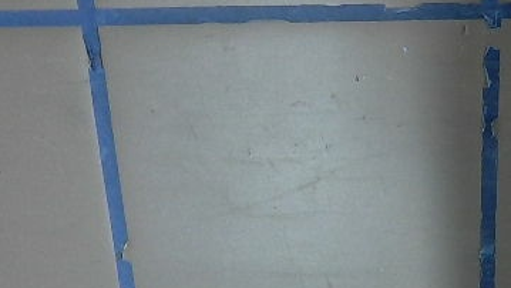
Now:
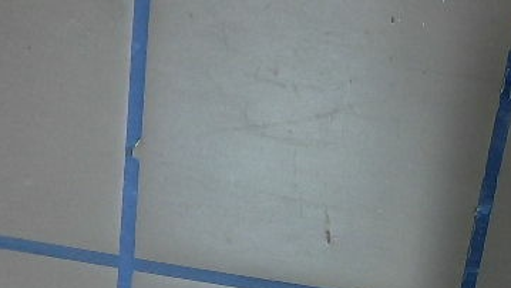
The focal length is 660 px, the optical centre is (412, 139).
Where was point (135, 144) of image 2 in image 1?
[124, 247]
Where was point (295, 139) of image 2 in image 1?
[282, 214]
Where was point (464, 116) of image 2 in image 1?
[449, 161]
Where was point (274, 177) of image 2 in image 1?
[268, 255]
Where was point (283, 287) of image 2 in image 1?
out of view
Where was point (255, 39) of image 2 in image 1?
[222, 123]
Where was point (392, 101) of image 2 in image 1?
[372, 160]
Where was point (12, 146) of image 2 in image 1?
[2, 270]
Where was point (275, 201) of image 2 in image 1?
[274, 279]
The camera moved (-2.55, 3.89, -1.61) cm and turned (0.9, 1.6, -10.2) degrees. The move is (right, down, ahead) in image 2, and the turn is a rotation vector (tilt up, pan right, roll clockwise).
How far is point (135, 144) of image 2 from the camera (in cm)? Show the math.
In image 1: (124, 247)
Lens distortion: small
Corrected for the turn = (124, 247) rotated by (-0.9, -1.6, 10.2) degrees = (85, 204)
Parallax in y = 204 - 144 = 60 px
Pixels from centre = 204 - 139 = 65 px
Depth = (focal length * move down - pixels from centre * move ahead) / parallax = (660 * 3.89 - 65 * (-1.61)) / 60 = (2567.4 - (-104.65)) / 60 = 2672.05 / 60 = 44.5 cm
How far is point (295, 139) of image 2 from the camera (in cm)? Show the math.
In image 1: (282, 214)
Lens distortion: small
Corrected for the turn = (282, 214) rotated by (-0.9, -1.6, 10.2) degrees = (250, 199)
Parallax in y = 199 - 139 = 60 px
Pixels from centre = 199 - 139 = 60 px
Depth = (focal length * move down - pixels from centre * move ahead) / parallax = (660 * 3.89 - 60 * (-1.61)) / 60 = (2567.4 - (-96.6)) / 60 = 2664 / 60 = 44.4 cm
